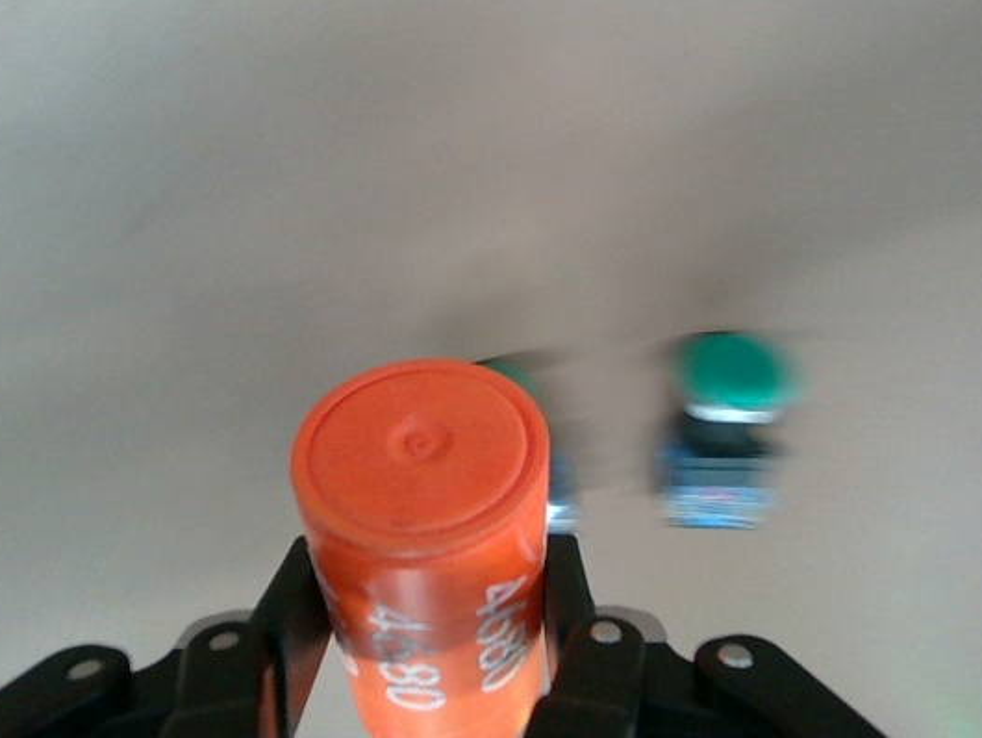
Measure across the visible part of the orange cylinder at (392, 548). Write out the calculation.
Real span ≈ 4.1 cm
Edge pixels: (310, 548), (543, 548)
Span in pixels = 543 − 310 = 233 px
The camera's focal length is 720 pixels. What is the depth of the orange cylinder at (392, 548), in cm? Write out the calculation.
Distance = focal length × real span / span in pixels = 720 × 4.1 / 233 = 12.7 cm
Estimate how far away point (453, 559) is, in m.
0.11
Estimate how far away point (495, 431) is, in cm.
12.7
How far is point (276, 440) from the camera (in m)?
0.30
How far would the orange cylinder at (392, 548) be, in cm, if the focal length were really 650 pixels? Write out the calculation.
Distance = focal length × real span / span in pixels = 650 × 4.1 / 233 = 11.4 cm
